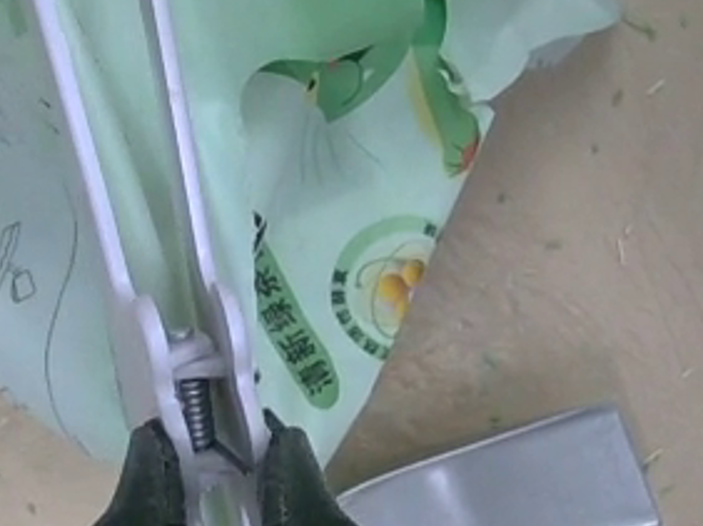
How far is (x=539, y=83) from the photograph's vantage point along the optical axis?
0.355 metres

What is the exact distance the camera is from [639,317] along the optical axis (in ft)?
1.220

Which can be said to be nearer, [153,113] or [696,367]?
[153,113]

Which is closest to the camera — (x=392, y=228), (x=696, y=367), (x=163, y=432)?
(x=163, y=432)

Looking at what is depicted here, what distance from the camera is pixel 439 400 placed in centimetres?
36.1

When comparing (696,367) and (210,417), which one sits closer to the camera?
(210,417)

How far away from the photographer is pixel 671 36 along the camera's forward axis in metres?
0.362

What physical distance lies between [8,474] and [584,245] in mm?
222

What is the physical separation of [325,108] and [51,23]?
0.111 m

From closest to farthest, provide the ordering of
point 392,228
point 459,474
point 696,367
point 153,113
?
point 153,113 < point 392,228 < point 459,474 < point 696,367

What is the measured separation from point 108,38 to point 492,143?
220 mm

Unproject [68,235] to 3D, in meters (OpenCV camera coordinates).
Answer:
(-0.070, -0.007, 0.238)

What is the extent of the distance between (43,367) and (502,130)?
18.9 cm

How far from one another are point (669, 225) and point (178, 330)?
0.870ft

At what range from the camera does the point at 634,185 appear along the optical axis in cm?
36.6

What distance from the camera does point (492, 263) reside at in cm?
35.9

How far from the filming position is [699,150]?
1.210ft

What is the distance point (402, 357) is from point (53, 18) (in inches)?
9.15

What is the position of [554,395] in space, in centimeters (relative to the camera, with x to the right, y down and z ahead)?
(7.4, 4.9, 36.9)

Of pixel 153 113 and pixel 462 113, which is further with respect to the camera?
pixel 462 113

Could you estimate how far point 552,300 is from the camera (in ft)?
1.196

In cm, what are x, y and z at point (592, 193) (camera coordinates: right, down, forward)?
(8.5, -2.4, 36.3)

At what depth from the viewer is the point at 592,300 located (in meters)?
0.367
